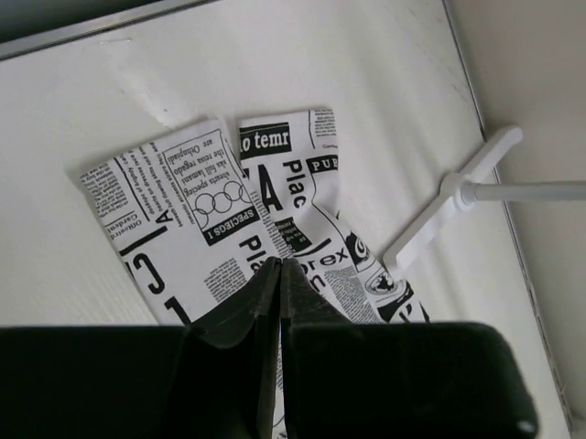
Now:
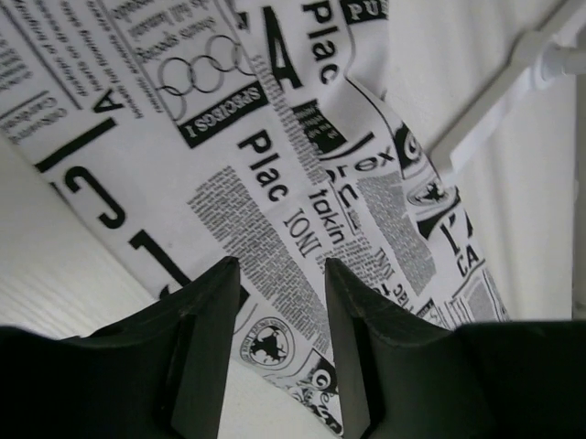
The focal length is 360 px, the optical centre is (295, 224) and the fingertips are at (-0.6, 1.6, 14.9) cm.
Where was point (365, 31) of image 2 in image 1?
[323, 177]
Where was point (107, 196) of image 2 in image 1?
[155, 273]
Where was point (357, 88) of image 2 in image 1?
[319, 210]
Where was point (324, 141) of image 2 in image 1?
[296, 243]
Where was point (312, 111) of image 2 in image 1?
[289, 224]
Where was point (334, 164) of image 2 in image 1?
[305, 259]
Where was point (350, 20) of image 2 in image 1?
[313, 171]
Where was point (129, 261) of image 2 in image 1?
[161, 317]
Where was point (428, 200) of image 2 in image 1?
[382, 290]
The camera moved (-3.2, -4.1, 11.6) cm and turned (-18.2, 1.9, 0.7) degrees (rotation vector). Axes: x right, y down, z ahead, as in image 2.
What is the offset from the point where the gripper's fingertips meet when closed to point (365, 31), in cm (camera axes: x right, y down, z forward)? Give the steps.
Match in image 1: (323, 177)
Lens distortion: small
With the camera's turn undone = (323, 177) rotated by (18.2, -1.9, -0.7) degrees = (312, 51)
Parallax in x = 312 - 365 = -53 px
Pixels from centre = 312 - 295 = 17 px
Depth = (focal length × move right - pixels from centre × move ahead) / parallax = (360 × (-3.2) - 17 × 11.6) / (-53) = (-1152 - 197.2) / (-53) = -1349.2 / (-53) = 25.5 cm
Right of the camera ≈ 5.0 cm
Down from the camera ≈ -13.9 cm
Offset = (right, down, depth) - fingertips = (5.0, -13.9, 25.5) - (-0.6, 1.6, 14.9) = (5.6, -15.5, 10.6) cm
Would the fingertips close on that exact spot? no
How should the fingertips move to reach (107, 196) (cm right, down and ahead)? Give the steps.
Match in image 1: (155, 273)
Lens distortion: small
With the camera's turn undone = (155, 273) rotated by (18.2, -1.9, -0.7) degrees = (140, 159)
Parallax in y = 159 - 196 = -37 px
Pixels from centre = 159 - 224 = -65 px
Depth = (focal length × move down - pixels from centre × move ahead) / parallax = (360 × (-4.1) - (-65) × 11.6) / (-37) = (-1476 - (-754)) / (-37) = -722 / (-37) = 19.5 cm
Right of the camera = (x - centre x) × depth / focal length = (107 - 295) × 19.5 / 360 = -10.2 cm
Down from the camera = (y - centre y) × depth / focal length = (196 - 224) × 19.5 / 360 = -1.5 cm
Offset = (right, down, depth) - fingertips = (-10.2, -1.5, 19.5) - (-0.6, 1.6, 14.9) = (-9.6, -3.1, 4.6) cm
Would the fingertips close on that exact spot? no
